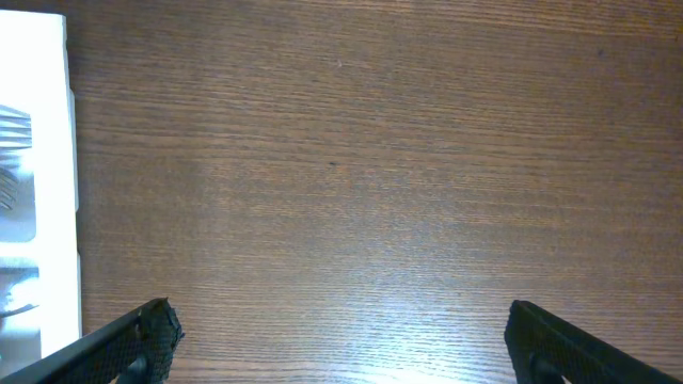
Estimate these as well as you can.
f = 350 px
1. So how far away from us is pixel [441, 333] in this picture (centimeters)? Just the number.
25.6
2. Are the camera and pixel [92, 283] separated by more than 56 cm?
nope
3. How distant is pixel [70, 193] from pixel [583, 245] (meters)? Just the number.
0.338
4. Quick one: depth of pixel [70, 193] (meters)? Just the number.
0.177
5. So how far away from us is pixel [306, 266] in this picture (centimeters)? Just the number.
24.2
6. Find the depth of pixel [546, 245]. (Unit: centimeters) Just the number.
25.8
